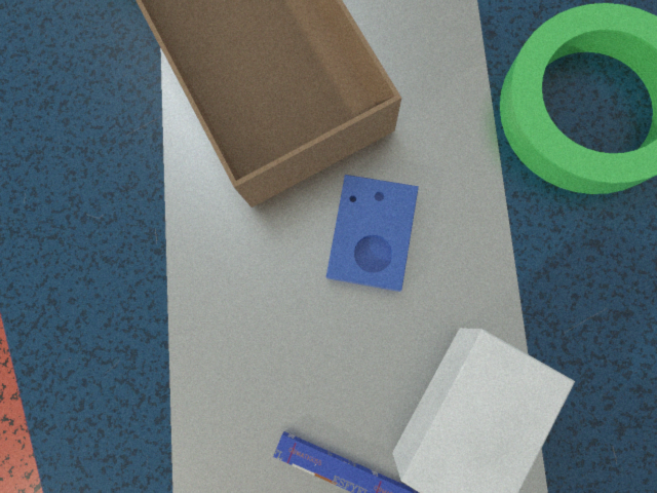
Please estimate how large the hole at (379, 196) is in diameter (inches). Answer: 0.2 inches
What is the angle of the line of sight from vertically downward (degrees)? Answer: 10 deg
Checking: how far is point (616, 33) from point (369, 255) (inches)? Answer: 7.7 inches
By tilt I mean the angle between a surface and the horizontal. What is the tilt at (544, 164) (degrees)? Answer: 90 deg
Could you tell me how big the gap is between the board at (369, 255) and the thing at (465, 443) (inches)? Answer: 1.6 inches
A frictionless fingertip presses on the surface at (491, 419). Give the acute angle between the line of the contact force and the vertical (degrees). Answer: 0 deg
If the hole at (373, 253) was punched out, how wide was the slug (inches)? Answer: 0.9 inches
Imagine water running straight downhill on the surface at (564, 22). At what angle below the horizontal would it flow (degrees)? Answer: 0 deg
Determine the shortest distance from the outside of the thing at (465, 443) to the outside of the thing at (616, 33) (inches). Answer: 4.1 inches
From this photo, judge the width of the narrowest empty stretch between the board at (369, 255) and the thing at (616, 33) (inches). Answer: 2.6 inches
